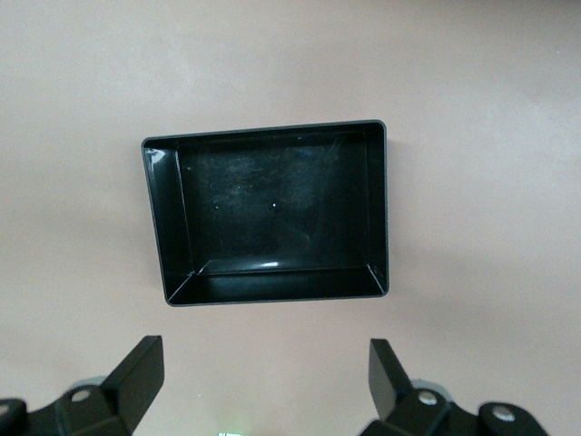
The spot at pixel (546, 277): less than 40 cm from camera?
no
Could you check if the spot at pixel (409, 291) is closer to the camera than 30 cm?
no
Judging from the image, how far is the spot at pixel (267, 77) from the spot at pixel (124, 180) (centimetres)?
29
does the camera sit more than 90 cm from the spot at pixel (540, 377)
no
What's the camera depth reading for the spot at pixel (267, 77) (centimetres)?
53
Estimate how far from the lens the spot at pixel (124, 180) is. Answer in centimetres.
58
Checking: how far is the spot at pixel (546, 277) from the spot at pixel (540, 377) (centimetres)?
19
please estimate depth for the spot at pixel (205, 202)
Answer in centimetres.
58
